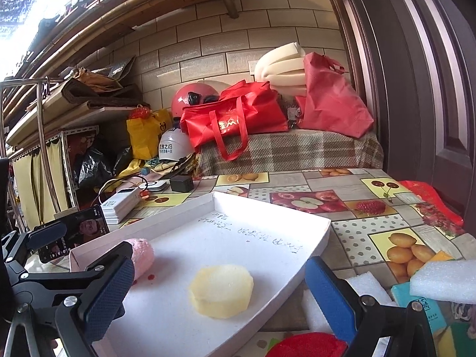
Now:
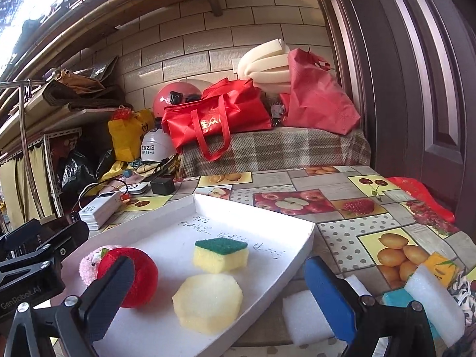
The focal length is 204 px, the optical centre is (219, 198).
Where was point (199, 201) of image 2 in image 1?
[218, 199]
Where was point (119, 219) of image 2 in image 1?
[139, 214]
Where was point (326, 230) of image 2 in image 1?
[340, 228]
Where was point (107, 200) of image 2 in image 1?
[127, 195]
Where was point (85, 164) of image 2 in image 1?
[102, 161]
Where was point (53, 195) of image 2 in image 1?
[69, 190]
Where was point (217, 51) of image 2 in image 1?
[233, 53]
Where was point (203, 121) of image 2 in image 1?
[221, 122]
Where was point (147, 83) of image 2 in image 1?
[164, 83]
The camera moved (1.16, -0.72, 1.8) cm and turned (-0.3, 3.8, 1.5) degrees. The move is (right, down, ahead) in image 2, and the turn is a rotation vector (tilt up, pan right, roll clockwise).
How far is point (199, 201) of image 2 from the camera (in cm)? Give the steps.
In image 1: (218, 199)
Lens distortion: small
Corrected for the turn = (218, 199) rotated by (0.3, -3.8, -1.5) degrees = (204, 198)
Shift in x = 204 - 199 = 5 px, too small to triangulate
Depth ≈ 40.0 cm
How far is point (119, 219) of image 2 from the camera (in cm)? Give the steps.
In image 1: (139, 214)
Lens distortion: too large to triangulate
Depth ≈ 43.7 cm
